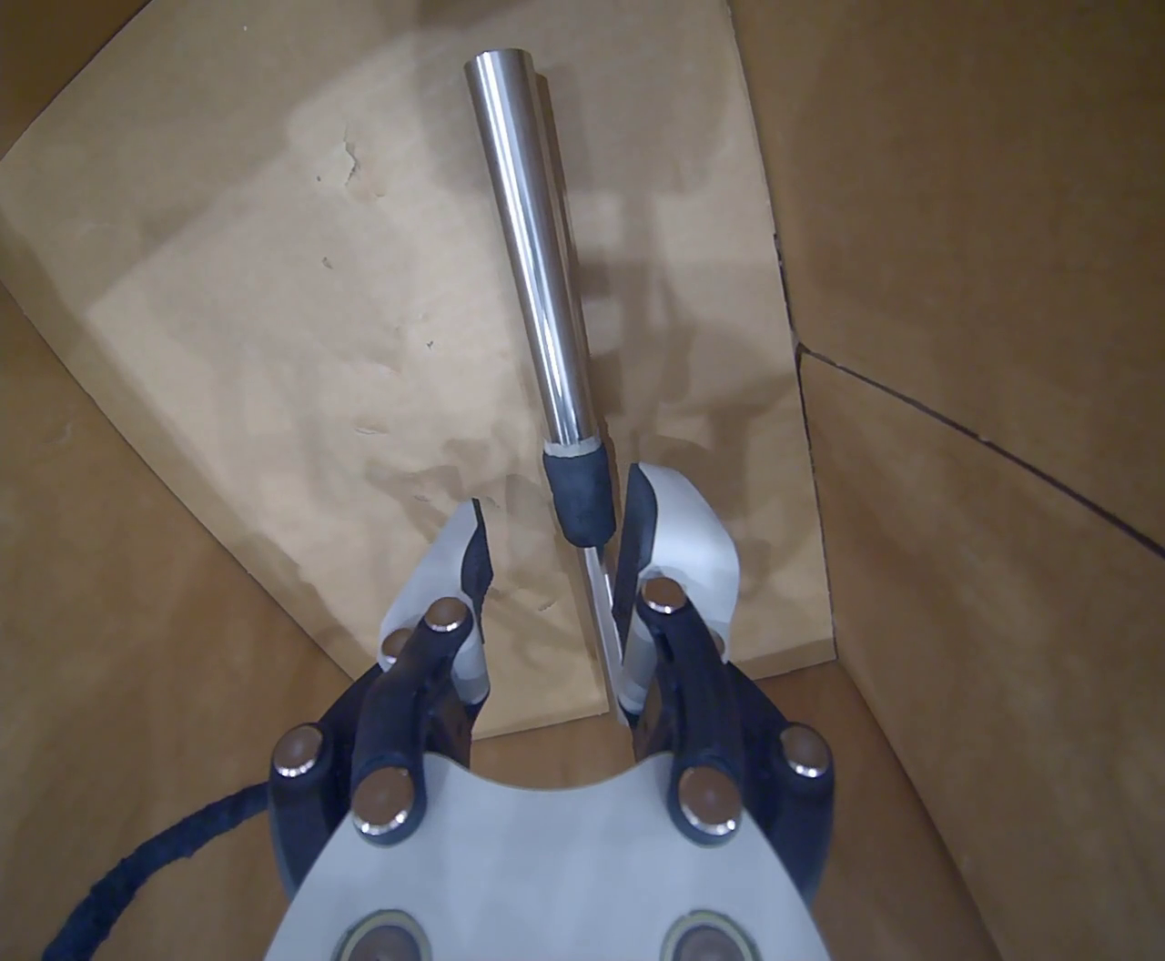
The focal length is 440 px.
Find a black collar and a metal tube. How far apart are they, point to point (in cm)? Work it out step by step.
Black collar: at (578, 502), depth: about 13.9 cm
Metal tube: at (538, 266), depth: about 10.9 cm
Offset in the image plane: about 6.3 cm
Depth offset = 13.9 - 10.9 = 3.0 cm
Total distance = sqrt(offset in the image plane^2 + depth offset^2) = sqrt(6.3^2 + 3.0^2) = 7.0 cm
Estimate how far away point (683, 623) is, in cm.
8.1
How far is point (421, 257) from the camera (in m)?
0.122
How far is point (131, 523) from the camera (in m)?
0.146
